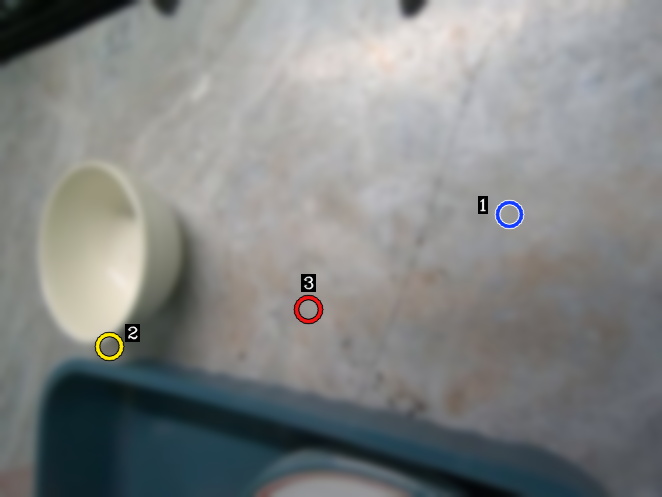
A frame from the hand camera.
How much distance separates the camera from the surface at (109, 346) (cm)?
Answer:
35.4
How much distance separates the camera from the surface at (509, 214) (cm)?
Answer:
22.4
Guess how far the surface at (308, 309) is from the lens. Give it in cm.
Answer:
27.2
